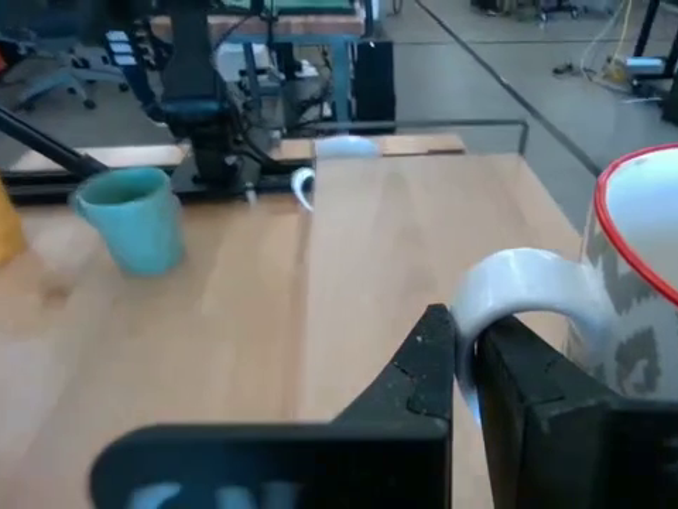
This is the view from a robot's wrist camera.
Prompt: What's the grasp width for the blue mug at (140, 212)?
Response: Best guess: 86 millimetres.

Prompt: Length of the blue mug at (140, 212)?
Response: Looks like 124 millimetres.

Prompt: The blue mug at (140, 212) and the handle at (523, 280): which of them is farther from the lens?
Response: The farther one is the blue mug.

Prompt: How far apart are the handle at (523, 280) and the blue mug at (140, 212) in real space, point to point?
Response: About 483 millimetres apart.

